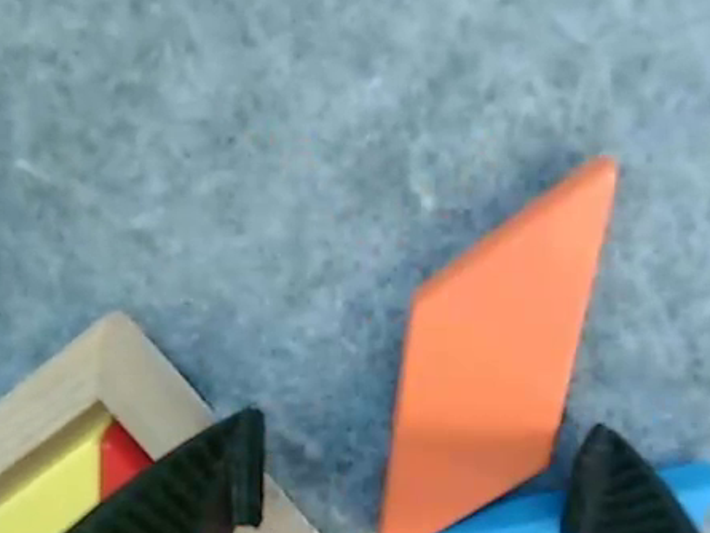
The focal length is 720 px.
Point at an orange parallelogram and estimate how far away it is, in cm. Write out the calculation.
Location: (495, 323)
Endpoints: (407, 338), (569, 376)
Apparent span = √((569 − 407)² + (376 − 338)²) = 166 px
Real span ≈ 2.5 cm
Depth = focal length × real span / apparent span = 720 × 2.5 / 166 = 10.8 cm
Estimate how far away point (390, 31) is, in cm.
10.4
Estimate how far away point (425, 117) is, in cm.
10.7
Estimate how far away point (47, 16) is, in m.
0.108
